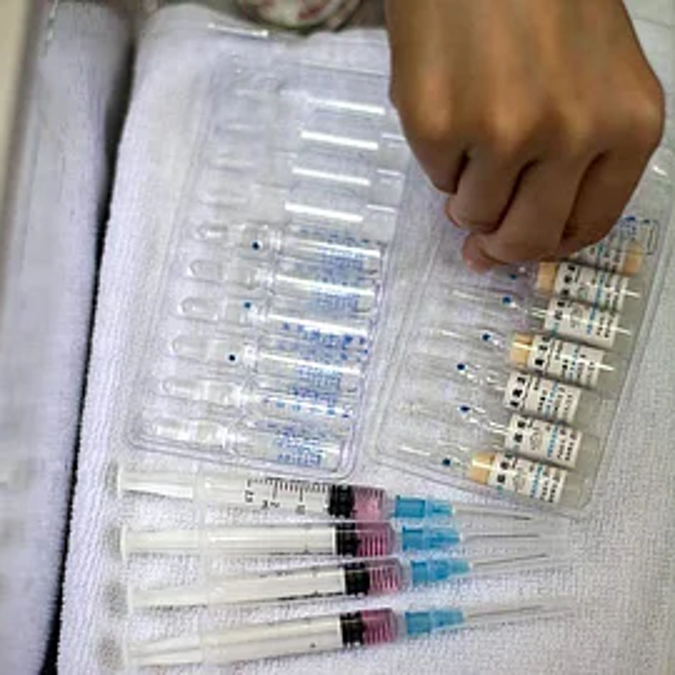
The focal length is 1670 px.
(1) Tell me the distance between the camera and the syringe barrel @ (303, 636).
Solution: About 48.4 cm
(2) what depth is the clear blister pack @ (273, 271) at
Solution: About 52.1 cm
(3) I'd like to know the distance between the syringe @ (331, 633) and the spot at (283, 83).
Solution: About 17.6 cm
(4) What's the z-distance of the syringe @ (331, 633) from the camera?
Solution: About 48.4 cm
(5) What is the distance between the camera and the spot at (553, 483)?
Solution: About 49.7 cm
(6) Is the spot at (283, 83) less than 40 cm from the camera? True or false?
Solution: False
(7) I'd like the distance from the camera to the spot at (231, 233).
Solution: About 52.1 cm
